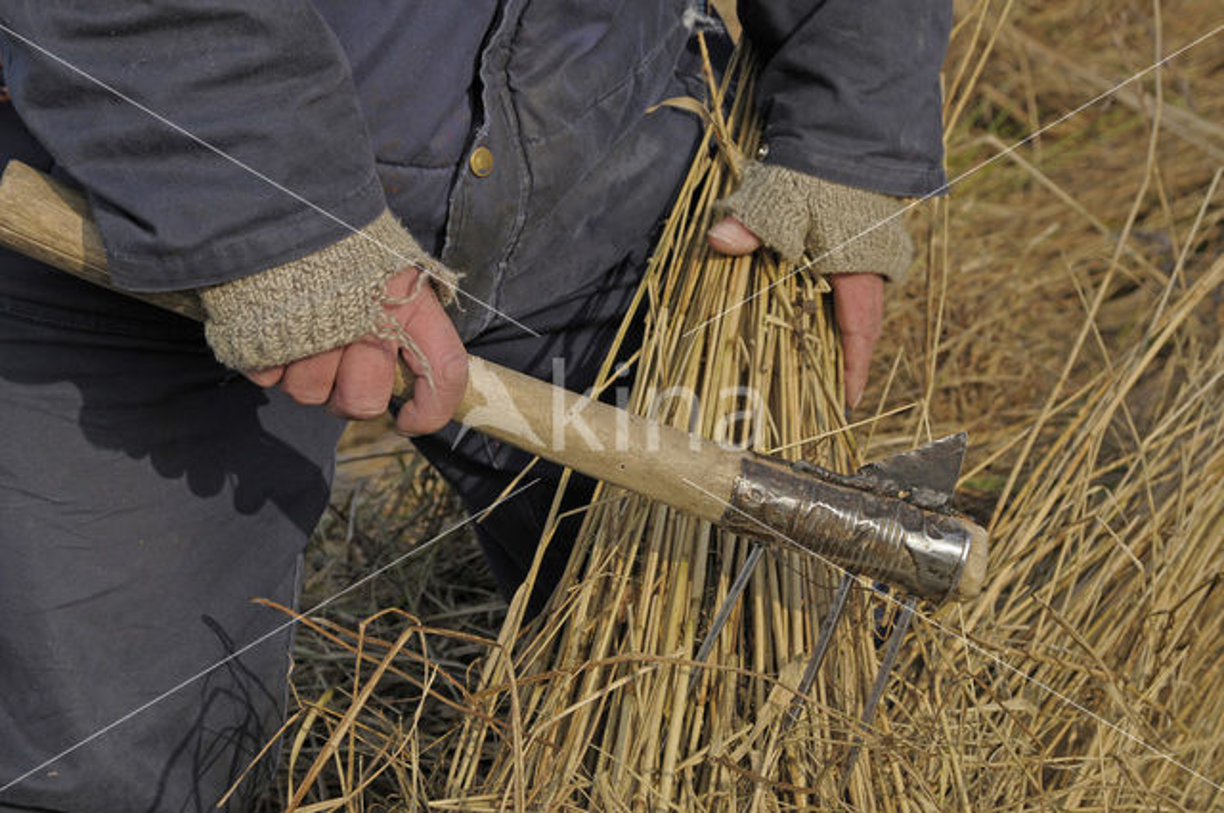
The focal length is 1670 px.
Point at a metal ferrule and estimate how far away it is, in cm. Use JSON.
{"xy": [850, 527], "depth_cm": 80.8}
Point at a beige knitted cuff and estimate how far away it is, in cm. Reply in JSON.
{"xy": [316, 299], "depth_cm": 78.3}
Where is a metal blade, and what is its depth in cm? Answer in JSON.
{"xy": [878, 687], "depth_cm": 83.0}
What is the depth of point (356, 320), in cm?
78.9
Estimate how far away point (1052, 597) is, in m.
1.07
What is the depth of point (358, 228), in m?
0.80
